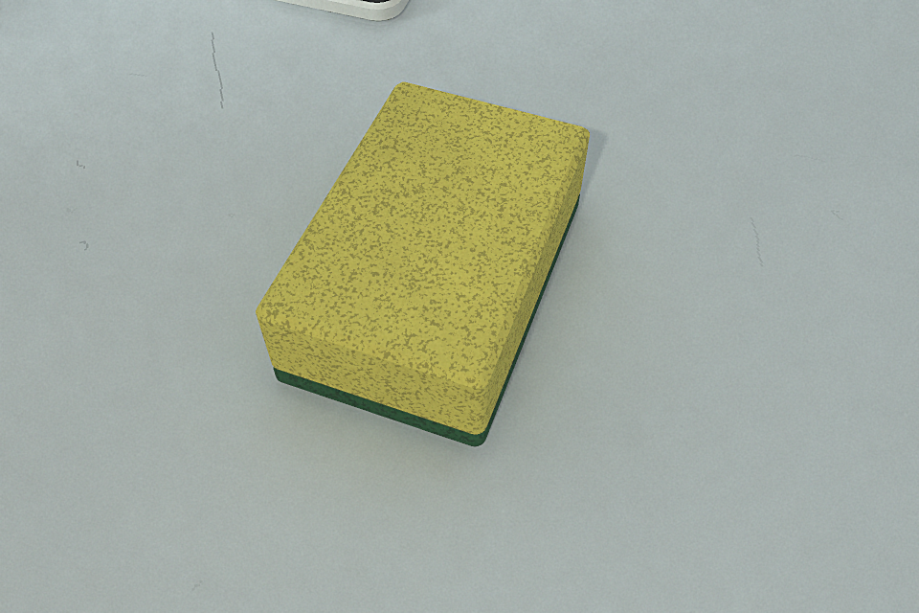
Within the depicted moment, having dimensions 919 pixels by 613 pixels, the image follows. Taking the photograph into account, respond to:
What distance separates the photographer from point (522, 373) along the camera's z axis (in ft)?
0.82

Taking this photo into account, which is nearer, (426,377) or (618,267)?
(426,377)

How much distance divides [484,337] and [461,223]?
37mm

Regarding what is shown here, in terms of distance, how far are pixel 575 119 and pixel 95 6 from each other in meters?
0.20

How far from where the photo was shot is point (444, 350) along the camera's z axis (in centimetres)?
21.6

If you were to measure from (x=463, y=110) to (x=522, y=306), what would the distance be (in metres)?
0.07

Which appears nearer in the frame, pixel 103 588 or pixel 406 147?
pixel 103 588

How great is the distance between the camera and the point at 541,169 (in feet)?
0.83

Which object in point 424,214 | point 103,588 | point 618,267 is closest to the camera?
point 103,588

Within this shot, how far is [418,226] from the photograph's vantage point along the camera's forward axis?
0.24m

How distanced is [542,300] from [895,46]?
18.5 cm

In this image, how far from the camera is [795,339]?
258mm

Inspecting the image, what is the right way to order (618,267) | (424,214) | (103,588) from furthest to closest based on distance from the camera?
(618,267)
(424,214)
(103,588)

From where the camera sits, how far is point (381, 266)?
0.758ft

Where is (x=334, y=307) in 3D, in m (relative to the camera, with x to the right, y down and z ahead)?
(-0.031, 0.000, 0.223)

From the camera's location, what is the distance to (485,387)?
213 millimetres

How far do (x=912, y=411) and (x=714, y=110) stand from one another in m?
0.13

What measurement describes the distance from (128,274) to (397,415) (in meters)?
0.10

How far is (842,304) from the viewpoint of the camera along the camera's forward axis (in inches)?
10.46

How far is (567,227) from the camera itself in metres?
0.28

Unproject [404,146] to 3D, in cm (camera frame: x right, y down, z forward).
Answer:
(-1.6, -4.6, 25.7)

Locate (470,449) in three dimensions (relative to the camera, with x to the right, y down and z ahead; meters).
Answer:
(0.003, 0.038, 0.237)
